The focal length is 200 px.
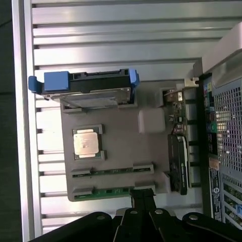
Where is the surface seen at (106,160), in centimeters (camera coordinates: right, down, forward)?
(-2.6, 7.3, 36.6)

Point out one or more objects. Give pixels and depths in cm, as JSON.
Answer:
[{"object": "gray holder", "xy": [123, 144], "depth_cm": 36.6}, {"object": "ram", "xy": [107, 192], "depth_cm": 35.2}]

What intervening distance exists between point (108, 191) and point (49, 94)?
0.210m

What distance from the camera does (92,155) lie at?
355mm

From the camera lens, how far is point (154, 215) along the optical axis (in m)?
0.105

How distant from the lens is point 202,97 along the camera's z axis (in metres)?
0.353

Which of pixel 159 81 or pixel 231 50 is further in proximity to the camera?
pixel 159 81

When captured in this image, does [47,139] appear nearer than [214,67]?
No

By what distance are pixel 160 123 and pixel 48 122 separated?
236 mm

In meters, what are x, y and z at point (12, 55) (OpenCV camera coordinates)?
(-0.676, -0.408, 1.267)

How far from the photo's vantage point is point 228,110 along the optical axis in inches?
10.84

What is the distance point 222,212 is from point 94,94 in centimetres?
30.8

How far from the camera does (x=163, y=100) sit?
337mm

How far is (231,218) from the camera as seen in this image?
0.308m

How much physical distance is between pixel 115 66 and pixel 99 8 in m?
0.118

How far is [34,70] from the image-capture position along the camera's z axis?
1.276 feet

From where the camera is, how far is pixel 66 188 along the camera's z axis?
373 millimetres
